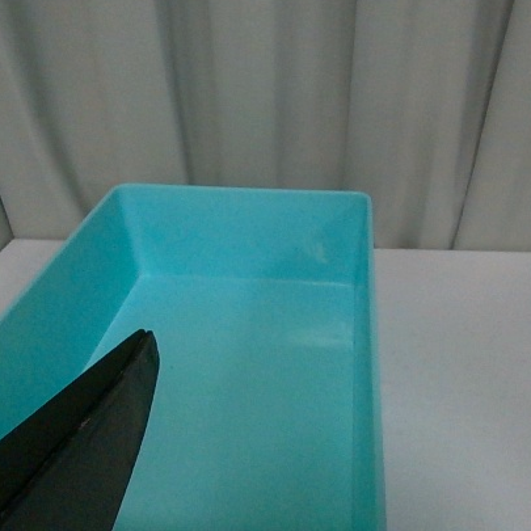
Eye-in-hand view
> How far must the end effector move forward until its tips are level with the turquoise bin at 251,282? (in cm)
35.2 cm
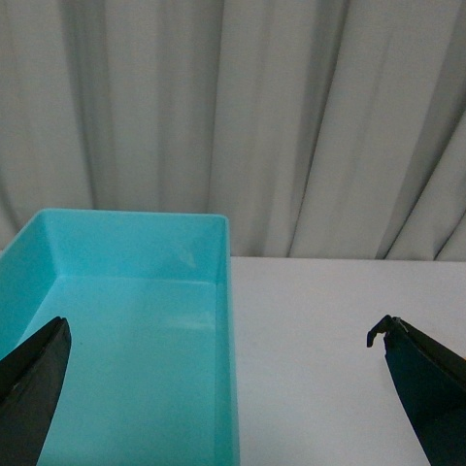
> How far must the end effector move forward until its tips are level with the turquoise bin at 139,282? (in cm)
35.3 cm
